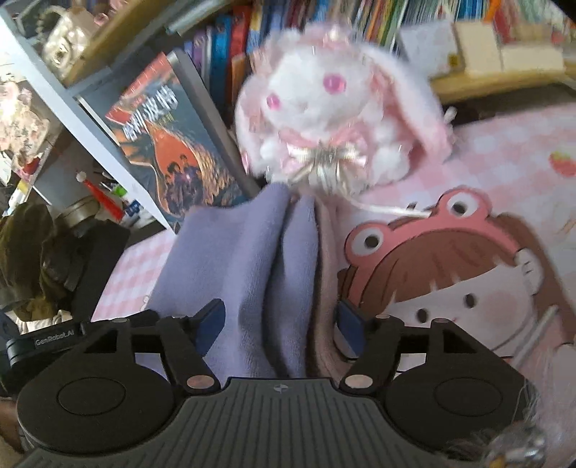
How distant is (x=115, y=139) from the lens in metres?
0.34

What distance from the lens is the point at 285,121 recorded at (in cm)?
23.8

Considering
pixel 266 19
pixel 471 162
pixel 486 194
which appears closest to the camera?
pixel 486 194

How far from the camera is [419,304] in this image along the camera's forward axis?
168 mm

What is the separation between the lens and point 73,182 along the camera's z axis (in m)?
0.62

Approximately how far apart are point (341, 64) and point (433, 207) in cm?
14.7

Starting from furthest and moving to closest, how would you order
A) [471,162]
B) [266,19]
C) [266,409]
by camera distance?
[266,19], [471,162], [266,409]

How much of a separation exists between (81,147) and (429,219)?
0.94 meters

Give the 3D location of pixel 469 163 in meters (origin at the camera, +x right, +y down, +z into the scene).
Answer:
(0.192, -0.076, 0.212)

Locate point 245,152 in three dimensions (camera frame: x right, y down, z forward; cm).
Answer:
(-3.8, -10.2, 29.9)

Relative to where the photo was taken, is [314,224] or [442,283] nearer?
[442,283]

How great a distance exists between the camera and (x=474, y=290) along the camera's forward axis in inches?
5.86

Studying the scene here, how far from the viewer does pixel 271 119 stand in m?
0.24

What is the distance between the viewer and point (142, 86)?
26.0 cm

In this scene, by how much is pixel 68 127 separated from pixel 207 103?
0.25 m

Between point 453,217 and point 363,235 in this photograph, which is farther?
point 363,235

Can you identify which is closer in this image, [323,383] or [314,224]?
[323,383]

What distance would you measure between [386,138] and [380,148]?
11mm

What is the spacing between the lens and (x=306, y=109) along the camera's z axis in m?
0.22

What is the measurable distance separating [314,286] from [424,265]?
91 millimetres

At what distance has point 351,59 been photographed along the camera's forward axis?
183 mm

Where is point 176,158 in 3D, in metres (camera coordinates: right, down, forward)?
(-0.130, -0.103, 0.316)

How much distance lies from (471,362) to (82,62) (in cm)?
47.6
